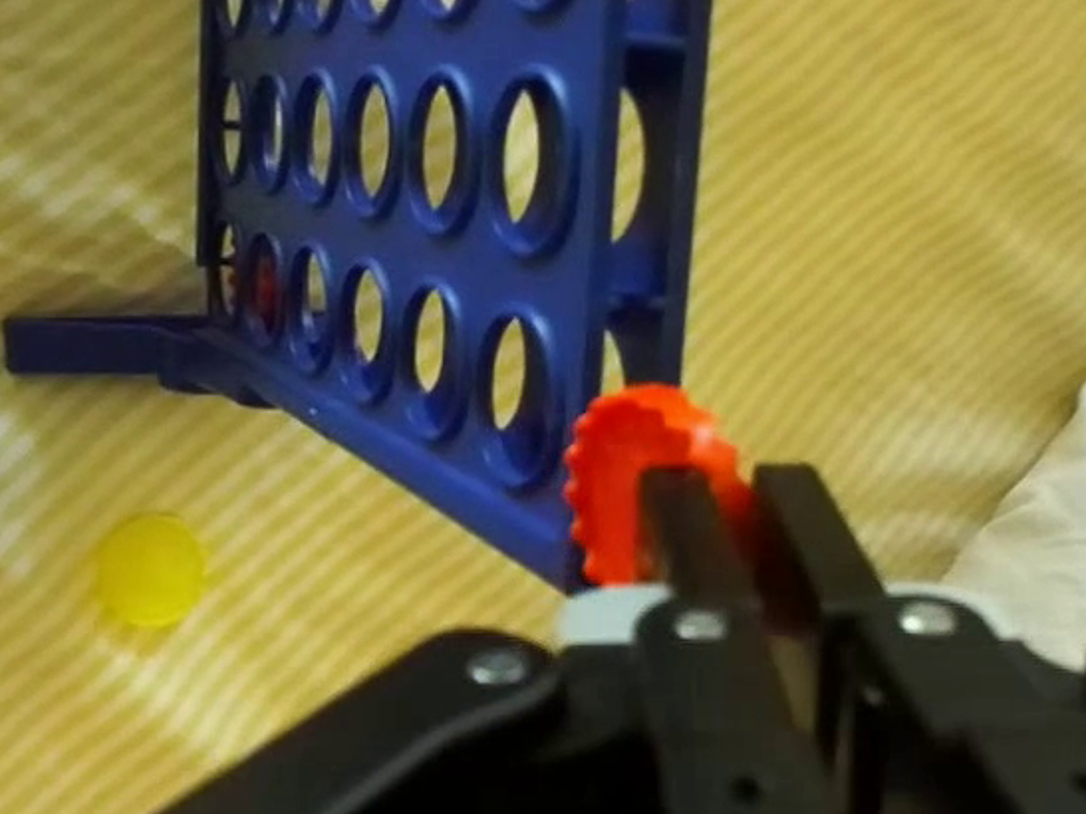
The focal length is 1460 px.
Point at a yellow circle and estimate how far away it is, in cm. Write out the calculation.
Position in the image: (151, 566)
Opposite edges: (150, 515), (150, 628)
Apparent span = 628 − 515 = 113 px
Physical span ≈ 3.2 cm
Distance = focal length × physical span / apparent span = 1460 × 3.2 / 113 = 41.3 cm
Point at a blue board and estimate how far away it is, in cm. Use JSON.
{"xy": [435, 278], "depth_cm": 23.9}
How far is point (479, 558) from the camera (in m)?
0.455
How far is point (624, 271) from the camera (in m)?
0.202
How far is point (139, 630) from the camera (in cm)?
41.3
